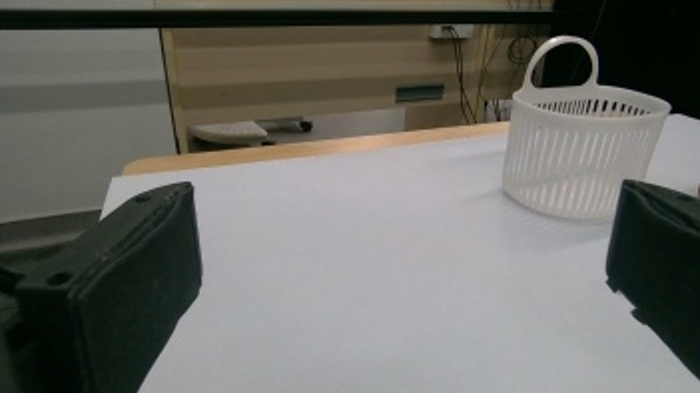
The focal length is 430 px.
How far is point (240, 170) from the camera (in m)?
0.446
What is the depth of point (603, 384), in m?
0.222
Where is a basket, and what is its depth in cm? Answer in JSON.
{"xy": [585, 126], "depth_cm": 33.0}
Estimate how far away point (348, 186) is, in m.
0.423
